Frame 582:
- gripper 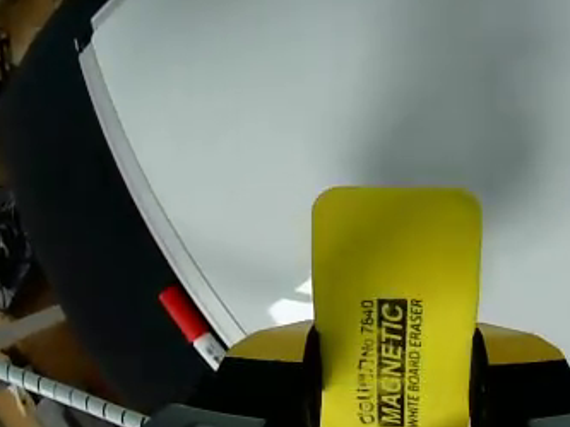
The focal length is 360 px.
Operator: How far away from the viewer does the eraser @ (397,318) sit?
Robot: Approximately 9.2 centimeters.
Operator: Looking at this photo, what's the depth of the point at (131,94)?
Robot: 22.8 centimeters from the camera.
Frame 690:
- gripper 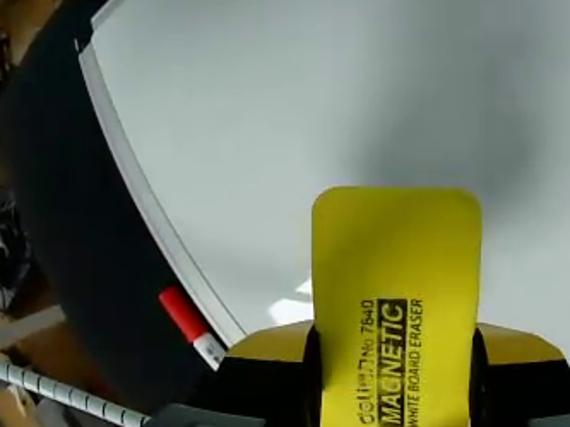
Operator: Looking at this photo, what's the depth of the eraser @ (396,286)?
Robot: The eraser @ (396,286) sits about 9.5 centimeters away.
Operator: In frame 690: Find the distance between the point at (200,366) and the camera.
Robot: About 23.5 centimeters from the camera.
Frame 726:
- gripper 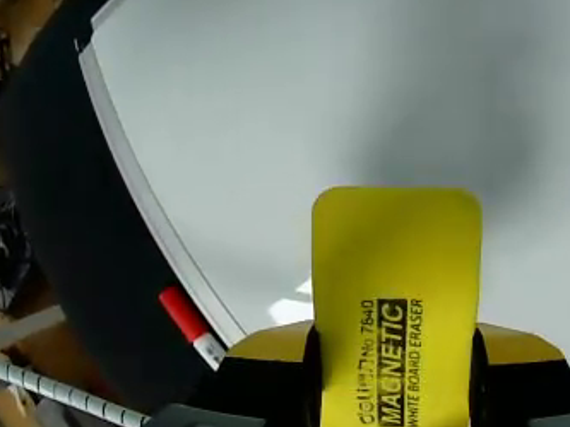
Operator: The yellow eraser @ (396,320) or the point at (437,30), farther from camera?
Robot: The point at (437,30) sits farther back.
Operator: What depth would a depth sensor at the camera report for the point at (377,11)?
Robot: Estimated at 17.8 centimeters.
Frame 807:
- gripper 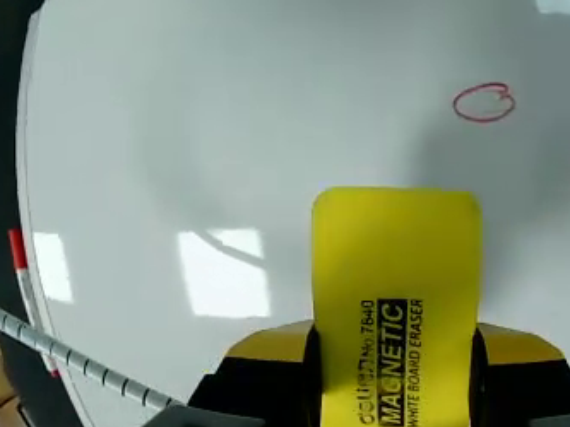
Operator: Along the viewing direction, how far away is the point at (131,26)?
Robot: Around 22.3 centimeters.
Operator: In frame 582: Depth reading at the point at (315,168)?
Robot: Approximately 19.6 centimeters.
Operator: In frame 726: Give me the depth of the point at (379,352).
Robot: Maybe 9.4 centimeters.
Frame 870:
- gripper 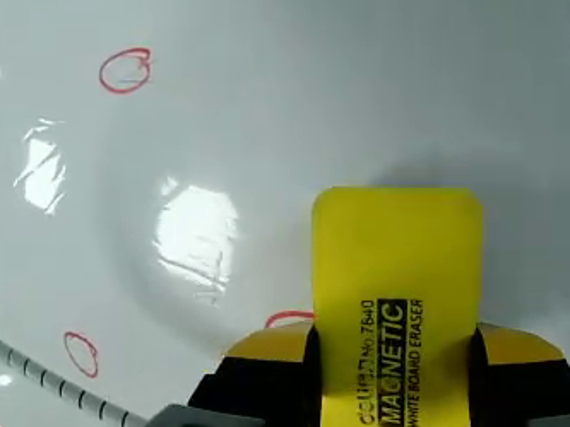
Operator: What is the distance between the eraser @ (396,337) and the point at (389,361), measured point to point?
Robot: That's roughly 0.8 centimeters.
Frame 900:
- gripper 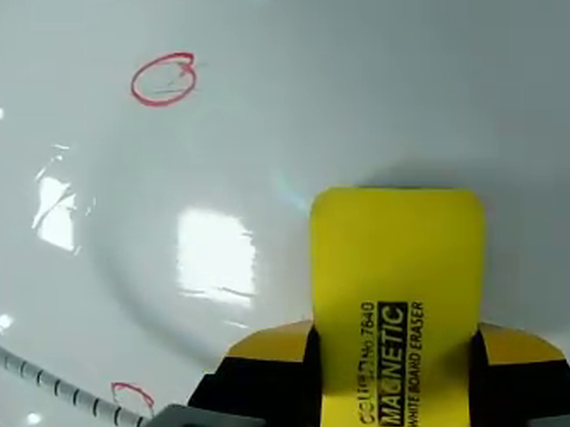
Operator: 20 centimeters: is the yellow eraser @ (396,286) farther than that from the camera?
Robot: nope
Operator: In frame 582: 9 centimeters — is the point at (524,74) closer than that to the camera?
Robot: nope
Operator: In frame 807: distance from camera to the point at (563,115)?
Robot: Depth: 16.5 centimeters.
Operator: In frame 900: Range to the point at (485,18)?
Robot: The camera is 10.2 centimeters from the point at (485,18).
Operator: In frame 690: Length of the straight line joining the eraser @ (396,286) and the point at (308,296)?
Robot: The distance is about 11.4 centimeters.
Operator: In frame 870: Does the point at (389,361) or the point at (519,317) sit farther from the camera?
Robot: The point at (519,317), I'd say.
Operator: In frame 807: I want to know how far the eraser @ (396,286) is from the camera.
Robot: It's 8.7 centimeters away.
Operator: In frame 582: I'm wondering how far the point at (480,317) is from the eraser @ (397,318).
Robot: About 12.4 centimeters, straight-line.
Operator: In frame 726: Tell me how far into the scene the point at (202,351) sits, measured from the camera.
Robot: Somewhere near 22.5 centimeters.
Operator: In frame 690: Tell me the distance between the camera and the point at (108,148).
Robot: Looks like 23.8 centimeters.
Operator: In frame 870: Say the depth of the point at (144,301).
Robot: It's roughly 17.0 centimeters from the lens.
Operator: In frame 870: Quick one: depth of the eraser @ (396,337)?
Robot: I'd estimate 9.0 centimeters.
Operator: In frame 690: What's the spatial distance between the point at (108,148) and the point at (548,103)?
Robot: 29.0 centimeters
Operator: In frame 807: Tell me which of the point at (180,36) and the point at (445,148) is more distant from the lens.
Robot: The point at (180,36) is more distant.
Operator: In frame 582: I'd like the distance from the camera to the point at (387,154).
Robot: About 18.5 centimeters.
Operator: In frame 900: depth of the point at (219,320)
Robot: I'd say 14.6 centimeters.
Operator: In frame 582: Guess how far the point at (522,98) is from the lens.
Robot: Maybe 16.0 centimeters.
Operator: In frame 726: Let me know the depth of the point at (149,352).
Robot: The point at (149,352) sits about 24.8 centimeters away.
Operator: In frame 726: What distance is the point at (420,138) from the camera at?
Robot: Depth: 17.9 centimeters.
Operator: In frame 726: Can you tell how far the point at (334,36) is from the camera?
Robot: 18.6 centimeters, roughly.
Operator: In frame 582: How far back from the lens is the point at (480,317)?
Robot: Roughly 18.1 centimeters from the viewpoint.
